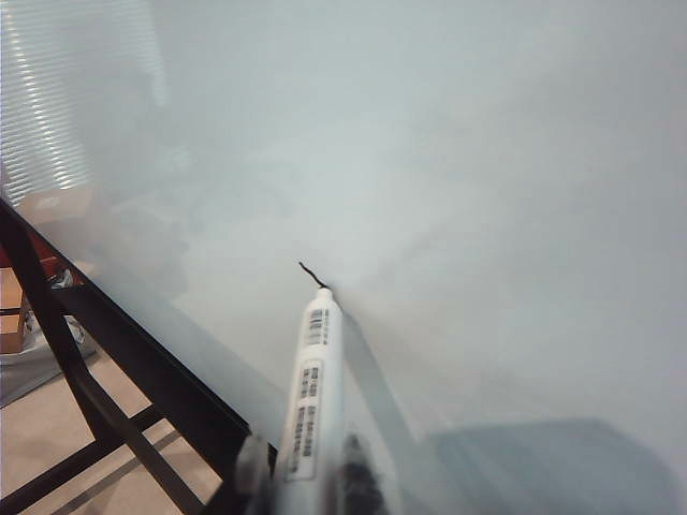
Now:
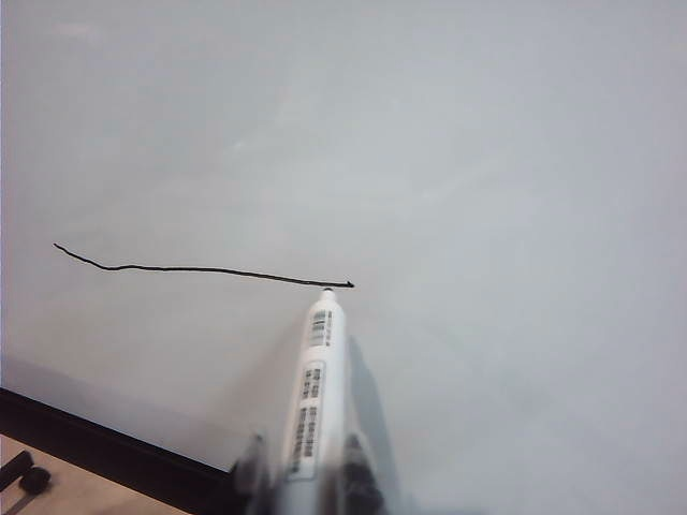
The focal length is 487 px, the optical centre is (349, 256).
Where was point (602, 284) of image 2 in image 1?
out of view
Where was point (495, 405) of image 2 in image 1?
out of view
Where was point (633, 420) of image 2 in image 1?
out of view
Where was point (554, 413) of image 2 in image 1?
out of view
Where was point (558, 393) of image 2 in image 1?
out of view
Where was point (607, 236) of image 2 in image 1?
out of view
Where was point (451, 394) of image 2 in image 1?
out of view
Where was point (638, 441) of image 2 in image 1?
out of view
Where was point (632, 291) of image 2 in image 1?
out of view
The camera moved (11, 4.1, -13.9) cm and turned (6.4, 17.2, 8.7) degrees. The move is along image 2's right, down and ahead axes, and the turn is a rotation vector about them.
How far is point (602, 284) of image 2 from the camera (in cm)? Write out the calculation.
In image 1: out of view, so can't triangulate
Estimated depth ≈ 20.0 cm
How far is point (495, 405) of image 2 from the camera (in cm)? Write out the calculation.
In image 1: out of view, so can't triangulate
Estimated depth ≈ 24.3 cm
